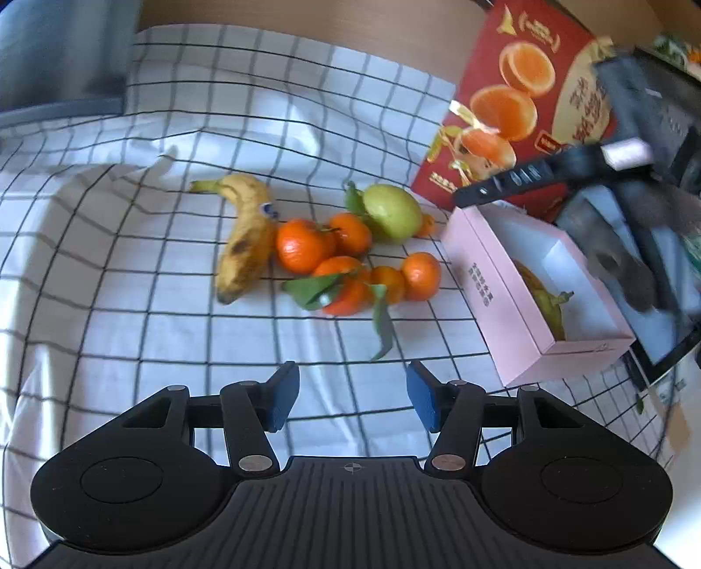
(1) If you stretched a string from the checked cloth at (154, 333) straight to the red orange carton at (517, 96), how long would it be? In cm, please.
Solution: 45.0 centimetres
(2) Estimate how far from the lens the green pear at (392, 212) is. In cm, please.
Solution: 30.8 centimetres
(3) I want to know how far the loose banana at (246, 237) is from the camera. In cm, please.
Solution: 23.5 centimetres
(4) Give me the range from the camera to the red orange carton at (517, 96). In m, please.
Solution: 0.317 metres
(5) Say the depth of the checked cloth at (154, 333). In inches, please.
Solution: 7.6 inches
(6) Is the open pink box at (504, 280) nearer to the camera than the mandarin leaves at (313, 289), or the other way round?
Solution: the mandarin leaves
